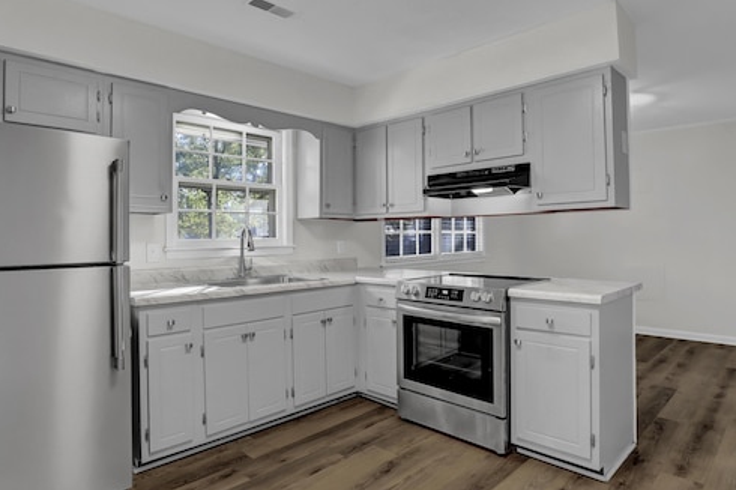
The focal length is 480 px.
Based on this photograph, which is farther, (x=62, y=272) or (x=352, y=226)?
(x=352, y=226)

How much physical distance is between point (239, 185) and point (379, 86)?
1.44m

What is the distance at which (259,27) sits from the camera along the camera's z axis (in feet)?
9.65

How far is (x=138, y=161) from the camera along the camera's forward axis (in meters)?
2.84

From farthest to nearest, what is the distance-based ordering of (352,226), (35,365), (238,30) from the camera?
(352,226) > (238,30) > (35,365)

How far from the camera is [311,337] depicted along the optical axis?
3295 millimetres

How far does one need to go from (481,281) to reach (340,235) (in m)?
1.61

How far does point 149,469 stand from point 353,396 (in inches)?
61.1

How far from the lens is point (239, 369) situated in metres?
2.88

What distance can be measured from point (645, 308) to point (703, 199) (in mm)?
1423

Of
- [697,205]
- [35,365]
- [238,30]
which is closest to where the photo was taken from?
[35,365]

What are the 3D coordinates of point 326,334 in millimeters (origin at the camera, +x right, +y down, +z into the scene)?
(-298, 635, 3396)

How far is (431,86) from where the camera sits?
359cm

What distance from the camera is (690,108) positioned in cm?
487

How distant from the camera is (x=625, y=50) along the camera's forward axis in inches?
111

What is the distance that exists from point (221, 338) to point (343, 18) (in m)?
2.05

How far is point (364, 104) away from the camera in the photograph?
4118 mm

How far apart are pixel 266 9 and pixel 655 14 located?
90.8 inches

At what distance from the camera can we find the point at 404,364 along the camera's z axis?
3.22m

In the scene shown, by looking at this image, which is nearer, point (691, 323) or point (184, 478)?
point (184, 478)

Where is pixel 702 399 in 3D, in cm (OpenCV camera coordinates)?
(251, 115, 369)

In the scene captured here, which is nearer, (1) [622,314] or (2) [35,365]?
(2) [35,365]

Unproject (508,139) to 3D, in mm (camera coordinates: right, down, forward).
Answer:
(955, -726, 3259)
